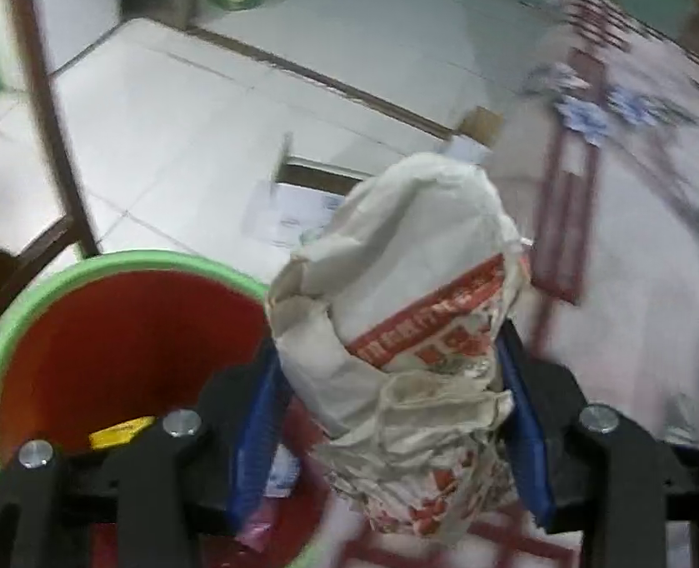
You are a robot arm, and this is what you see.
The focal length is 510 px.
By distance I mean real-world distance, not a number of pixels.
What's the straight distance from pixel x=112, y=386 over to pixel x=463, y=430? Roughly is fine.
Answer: 385mm
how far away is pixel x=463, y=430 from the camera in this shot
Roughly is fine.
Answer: 87mm
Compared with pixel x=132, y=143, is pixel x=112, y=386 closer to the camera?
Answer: Yes
